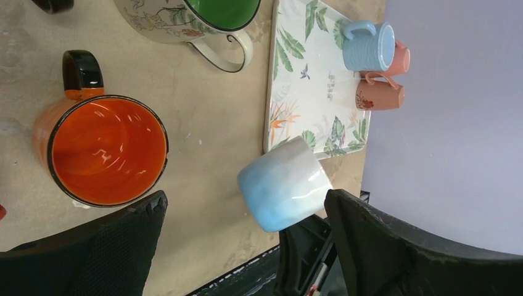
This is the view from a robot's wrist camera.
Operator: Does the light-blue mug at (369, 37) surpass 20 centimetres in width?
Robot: No.
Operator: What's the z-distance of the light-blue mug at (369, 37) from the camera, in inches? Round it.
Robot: Estimated at 22 inches.
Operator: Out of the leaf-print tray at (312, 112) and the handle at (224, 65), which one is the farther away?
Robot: the leaf-print tray
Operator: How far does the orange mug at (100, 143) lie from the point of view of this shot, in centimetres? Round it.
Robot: Roughly 27 centimetres from the viewpoint.
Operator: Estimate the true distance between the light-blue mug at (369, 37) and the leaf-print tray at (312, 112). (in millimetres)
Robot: Close to 199 millimetres.
